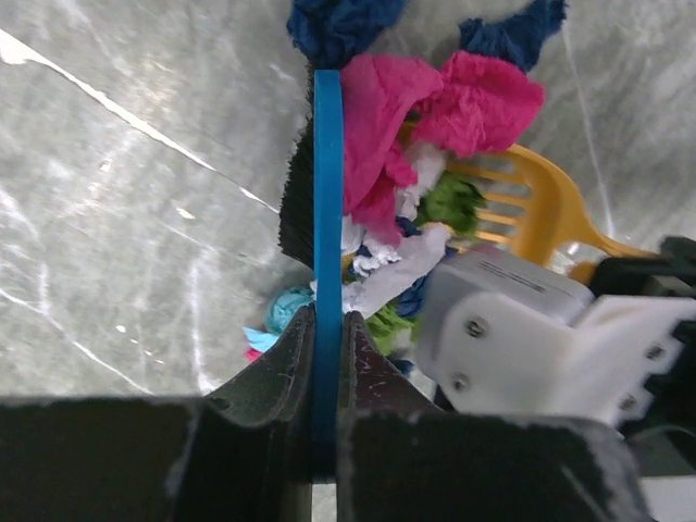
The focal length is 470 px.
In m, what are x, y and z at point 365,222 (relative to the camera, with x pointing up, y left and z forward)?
(0.015, -0.007, 0.188)

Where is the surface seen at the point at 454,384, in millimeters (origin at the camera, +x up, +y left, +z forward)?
(-35, -31, 134)

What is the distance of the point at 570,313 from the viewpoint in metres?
0.12

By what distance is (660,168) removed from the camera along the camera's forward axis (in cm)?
26.8

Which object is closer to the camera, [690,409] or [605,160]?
[690,409]

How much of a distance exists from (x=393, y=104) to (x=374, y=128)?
0.45 inches

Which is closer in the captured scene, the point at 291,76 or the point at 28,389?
the point at 291,76

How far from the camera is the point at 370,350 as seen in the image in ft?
0.35

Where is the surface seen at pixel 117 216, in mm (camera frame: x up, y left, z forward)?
(20, 106, 218)

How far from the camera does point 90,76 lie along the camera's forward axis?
188 millimetres

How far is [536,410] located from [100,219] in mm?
198

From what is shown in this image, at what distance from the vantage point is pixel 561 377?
114mm

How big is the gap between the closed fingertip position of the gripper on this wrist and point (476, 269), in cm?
4.7

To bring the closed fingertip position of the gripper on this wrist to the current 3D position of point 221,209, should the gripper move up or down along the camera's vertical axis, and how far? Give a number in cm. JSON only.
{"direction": "up", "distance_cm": 4.3}

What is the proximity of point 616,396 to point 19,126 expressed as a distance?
23.9 cm

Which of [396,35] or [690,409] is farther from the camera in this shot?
[396,35]

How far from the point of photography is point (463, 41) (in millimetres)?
207

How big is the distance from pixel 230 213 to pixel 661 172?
246 millimetres

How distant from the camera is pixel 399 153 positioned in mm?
186

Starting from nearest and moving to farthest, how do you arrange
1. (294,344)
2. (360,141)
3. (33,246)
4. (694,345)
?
(294,344), (694,345), (360,141), (33,246)

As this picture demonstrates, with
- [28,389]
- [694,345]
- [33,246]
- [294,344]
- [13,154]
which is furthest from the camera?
[28,389]

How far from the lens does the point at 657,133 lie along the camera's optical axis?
0.840 feet

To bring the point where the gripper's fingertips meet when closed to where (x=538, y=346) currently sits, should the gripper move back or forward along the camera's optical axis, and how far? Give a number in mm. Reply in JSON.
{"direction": "back", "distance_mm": 34}

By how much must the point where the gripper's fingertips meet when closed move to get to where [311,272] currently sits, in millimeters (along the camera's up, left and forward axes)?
(12, 15, 105)

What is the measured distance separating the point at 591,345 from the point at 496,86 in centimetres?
11.9

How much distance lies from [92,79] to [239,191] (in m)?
0.07

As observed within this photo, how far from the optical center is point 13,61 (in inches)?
7.10
